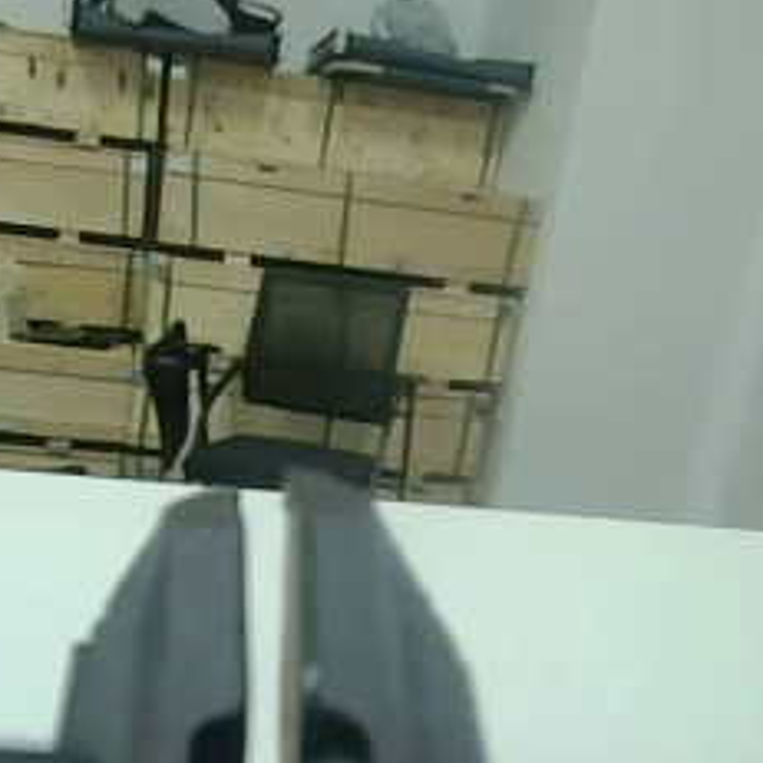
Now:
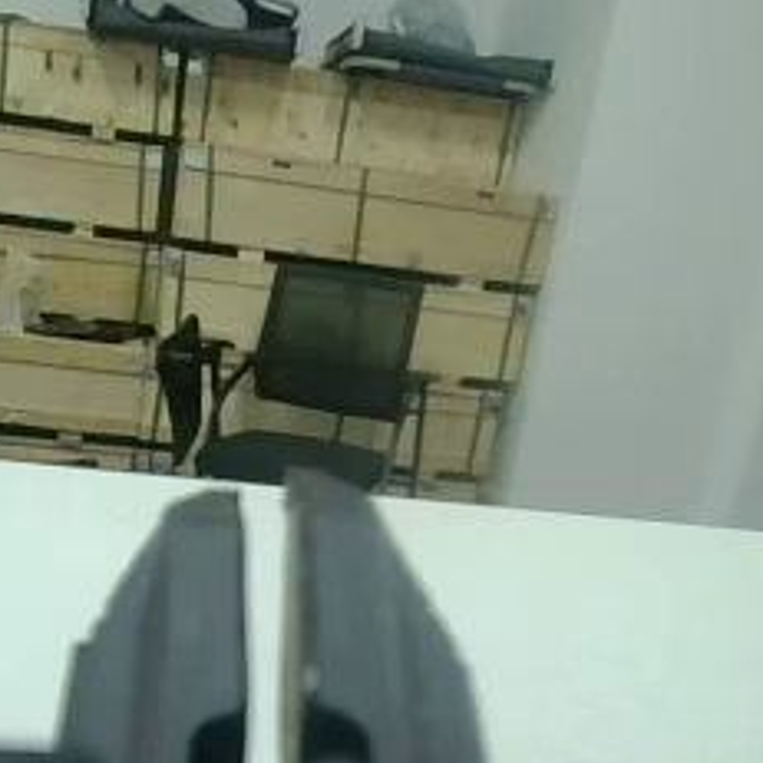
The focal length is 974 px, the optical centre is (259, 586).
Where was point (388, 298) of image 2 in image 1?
[374, 302]
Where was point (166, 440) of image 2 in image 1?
[154, 446]
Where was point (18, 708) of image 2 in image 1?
[15, 709]
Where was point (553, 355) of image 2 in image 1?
[539, 356]
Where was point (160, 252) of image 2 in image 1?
[146, 258]
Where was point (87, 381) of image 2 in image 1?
[74, 387]
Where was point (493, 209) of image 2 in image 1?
[478, 212]
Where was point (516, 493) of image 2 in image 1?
[505, 495]
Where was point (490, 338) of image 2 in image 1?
[477, 340]
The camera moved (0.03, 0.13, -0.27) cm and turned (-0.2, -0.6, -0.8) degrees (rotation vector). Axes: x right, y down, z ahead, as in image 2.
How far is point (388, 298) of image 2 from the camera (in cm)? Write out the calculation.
Match in image 1: (374, 302)
Lens distortion: small
Without the rotation = (374, 302) rotated by (0.2, 0.6, 0.8) degrees = (388, 300)
Parallax in y = 300 - 298 = 2 px, too small to triangulate
Estimated depth ~ 242.0 cm
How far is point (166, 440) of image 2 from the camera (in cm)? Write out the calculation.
Match in image 1: (154, 446)
Lens distortion: small
Without the rotation = (154, 446) rotated by (0.2, 0.6, 0.8) degrees = (166, 441)
Parallax in y = 441 - 440 = 1 px, too small to triangulate
Estimated depth ~ 264.6 cm
